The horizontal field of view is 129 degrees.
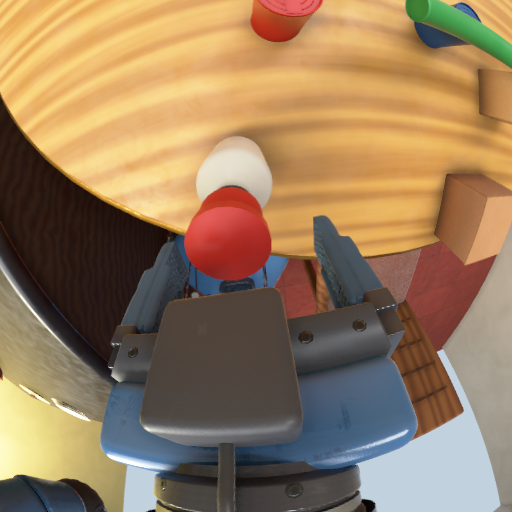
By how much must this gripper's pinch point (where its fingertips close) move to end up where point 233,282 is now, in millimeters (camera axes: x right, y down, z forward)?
(-100, 133, 915)

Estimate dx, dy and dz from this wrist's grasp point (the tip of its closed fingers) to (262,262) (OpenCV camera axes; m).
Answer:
(0.010, 0.011, -0.040)

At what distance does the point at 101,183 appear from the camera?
27.5cm

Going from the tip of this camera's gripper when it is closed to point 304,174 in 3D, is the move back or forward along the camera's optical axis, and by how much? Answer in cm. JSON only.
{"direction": "forward", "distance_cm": 13.4}

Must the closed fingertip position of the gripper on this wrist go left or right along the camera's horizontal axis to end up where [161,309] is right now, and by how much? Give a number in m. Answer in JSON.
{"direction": "left", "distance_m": 0.044}

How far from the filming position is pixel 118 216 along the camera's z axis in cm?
74.7

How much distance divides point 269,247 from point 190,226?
0.131ft

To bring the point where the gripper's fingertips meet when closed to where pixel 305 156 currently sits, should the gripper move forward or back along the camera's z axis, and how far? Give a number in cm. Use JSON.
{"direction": "forward", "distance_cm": 11.9}

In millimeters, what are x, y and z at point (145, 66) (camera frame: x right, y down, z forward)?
(-137, -235, 190)

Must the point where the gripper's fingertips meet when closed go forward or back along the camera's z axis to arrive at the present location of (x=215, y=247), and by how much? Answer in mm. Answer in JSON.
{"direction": "back", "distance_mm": 50}

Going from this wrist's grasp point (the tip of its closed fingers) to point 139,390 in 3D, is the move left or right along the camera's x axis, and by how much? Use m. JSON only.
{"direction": "left", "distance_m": 0.030}

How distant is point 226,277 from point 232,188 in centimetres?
5.1

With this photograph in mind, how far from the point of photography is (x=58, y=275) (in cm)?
42.8

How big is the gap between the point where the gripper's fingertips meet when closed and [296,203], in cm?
18.4

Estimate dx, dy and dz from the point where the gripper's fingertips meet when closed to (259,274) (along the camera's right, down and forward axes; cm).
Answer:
(2.4, 9.6, 93.3)

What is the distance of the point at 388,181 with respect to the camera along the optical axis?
298mm

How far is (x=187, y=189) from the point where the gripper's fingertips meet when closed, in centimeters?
18.3

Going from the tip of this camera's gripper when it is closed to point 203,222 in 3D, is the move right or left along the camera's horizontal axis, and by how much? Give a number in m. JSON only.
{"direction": "left", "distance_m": 0.017}

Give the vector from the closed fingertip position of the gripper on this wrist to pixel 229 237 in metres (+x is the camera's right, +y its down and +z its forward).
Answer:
(-0.005, -0.001, -0.053)

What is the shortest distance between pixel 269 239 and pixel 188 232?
0.039 metres
